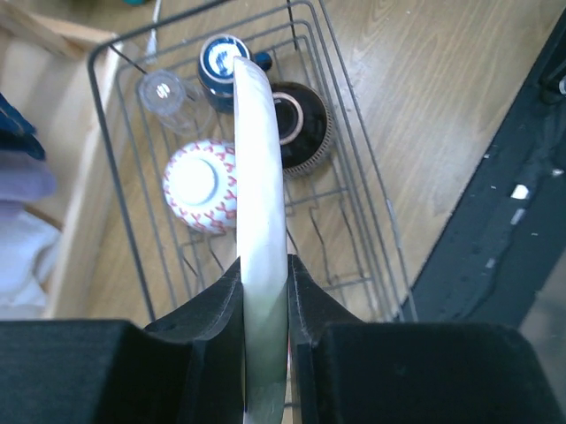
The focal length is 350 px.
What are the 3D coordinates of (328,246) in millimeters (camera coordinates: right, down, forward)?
(54, 37, 433)

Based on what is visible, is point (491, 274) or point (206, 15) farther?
point (206, 15)

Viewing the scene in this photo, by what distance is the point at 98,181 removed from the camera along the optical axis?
453 millimetres

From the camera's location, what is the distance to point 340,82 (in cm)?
43.1

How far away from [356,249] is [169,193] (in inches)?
9.16

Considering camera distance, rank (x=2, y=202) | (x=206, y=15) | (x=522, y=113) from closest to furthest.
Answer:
(x=2, y=202) → (x=522, y=113) → (x=206, y=15)

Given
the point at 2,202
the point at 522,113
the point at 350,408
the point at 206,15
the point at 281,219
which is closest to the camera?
the point at 350,408

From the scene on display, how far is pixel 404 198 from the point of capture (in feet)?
1.371

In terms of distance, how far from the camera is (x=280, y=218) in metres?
0.115

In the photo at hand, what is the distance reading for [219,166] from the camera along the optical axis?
383 millimetres

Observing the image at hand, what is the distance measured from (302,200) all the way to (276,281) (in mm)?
327

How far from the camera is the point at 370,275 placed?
424 millimetres

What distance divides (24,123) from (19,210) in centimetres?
11.5

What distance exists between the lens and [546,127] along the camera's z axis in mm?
390

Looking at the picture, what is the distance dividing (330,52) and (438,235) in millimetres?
262

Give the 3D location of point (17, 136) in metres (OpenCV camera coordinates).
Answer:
(-0.236, -0.070, 0.301)

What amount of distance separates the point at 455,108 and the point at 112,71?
0.420 m

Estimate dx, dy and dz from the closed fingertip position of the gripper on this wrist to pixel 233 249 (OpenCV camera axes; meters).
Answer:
(-0.062, 0.025, 0.304)

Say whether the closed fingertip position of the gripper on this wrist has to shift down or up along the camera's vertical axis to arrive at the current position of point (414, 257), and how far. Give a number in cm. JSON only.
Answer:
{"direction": "down", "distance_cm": 3.1}

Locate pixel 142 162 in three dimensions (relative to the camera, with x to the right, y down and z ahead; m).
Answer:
(-0.197, -0.075, 0.476)

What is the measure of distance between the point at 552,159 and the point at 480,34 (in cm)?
16.8

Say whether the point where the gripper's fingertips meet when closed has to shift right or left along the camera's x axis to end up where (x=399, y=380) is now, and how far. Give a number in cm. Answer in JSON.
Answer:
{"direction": "right", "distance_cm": 1.6}

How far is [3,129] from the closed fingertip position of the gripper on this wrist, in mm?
288

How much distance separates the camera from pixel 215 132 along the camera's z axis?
18.02 inches

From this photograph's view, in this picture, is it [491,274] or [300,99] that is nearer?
[300,99]

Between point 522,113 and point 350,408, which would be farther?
point 522,113

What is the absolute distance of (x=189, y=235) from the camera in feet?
1.519
